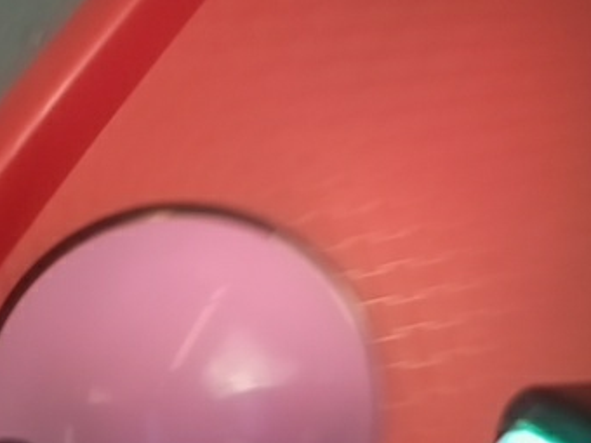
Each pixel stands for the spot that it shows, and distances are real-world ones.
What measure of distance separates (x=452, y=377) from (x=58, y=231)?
10.1cm

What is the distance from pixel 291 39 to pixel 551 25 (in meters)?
0.079

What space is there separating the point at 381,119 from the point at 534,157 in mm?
45

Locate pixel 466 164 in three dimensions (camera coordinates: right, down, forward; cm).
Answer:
(4.6, -1.5, 15.4)

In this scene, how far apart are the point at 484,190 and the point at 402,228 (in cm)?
2.6

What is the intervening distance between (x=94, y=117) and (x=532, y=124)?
0.381 ft

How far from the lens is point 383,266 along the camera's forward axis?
0.469ft

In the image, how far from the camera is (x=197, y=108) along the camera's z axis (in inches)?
5.65

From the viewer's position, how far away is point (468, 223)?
0.151m

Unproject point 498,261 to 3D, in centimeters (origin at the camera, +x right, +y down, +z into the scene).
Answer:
(5.3, 1.0, 15.0)

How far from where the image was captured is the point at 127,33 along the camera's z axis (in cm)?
13.6

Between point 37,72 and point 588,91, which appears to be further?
point 588,91

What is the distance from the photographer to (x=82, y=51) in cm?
13.0

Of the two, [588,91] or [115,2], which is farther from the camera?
[588,91]

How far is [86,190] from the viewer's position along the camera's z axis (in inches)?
5.27

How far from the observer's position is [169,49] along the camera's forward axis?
0.478 ft

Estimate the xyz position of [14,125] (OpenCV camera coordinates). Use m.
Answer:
(-0.061, -0.021, 0.123)

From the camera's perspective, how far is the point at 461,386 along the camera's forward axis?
140 mm

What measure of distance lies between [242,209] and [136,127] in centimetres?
3.2

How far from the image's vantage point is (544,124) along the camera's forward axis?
162 mm
